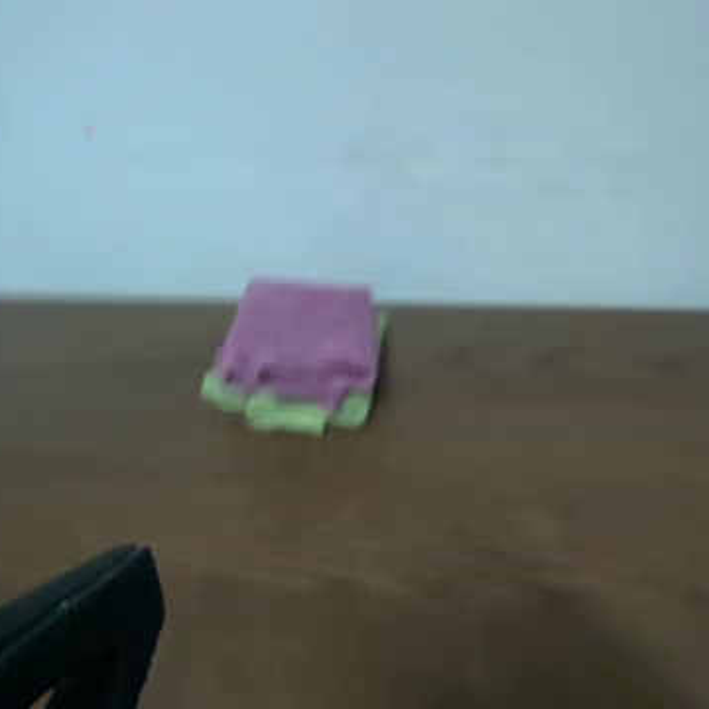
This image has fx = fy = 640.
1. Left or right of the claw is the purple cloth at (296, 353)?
Left
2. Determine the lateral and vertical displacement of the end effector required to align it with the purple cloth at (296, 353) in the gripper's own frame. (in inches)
4.6 in to the left and 5.6 in down
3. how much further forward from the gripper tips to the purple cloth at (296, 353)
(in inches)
14.7 in
